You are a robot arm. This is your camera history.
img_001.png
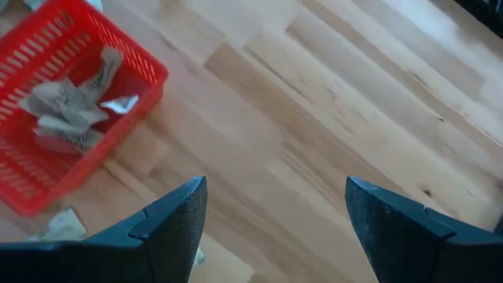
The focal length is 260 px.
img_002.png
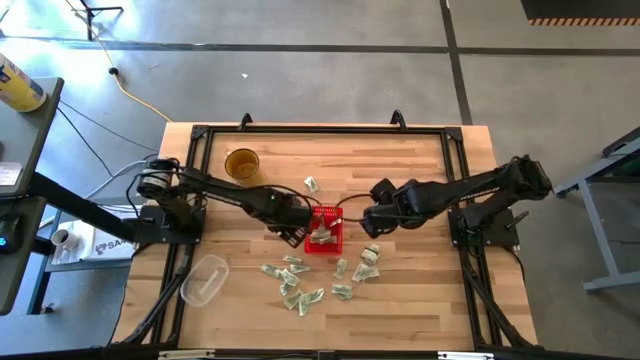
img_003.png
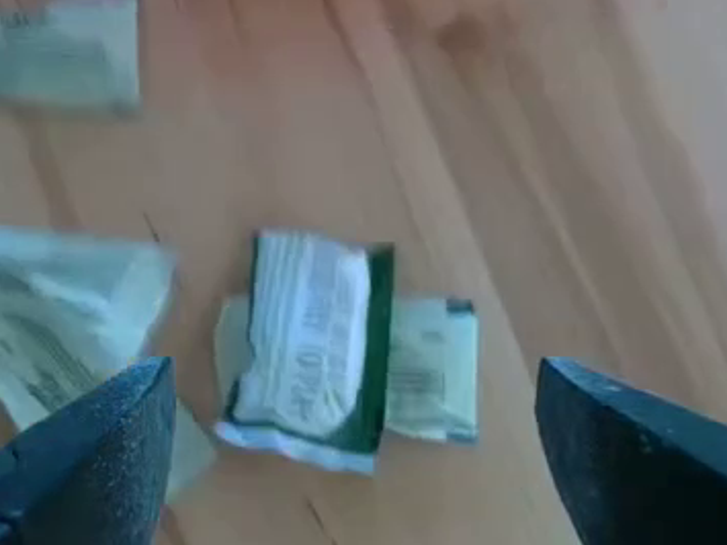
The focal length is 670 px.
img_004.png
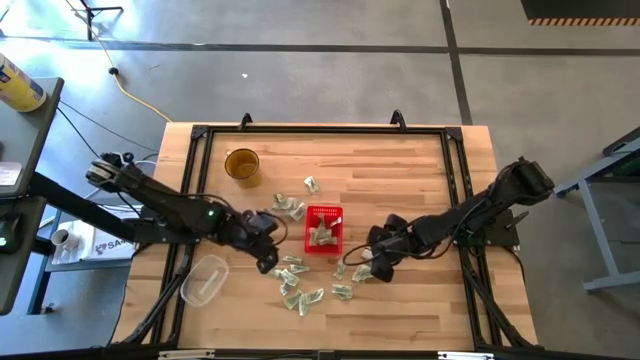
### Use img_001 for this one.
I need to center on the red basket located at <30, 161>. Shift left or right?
left

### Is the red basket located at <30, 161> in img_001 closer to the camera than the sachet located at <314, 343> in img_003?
No.

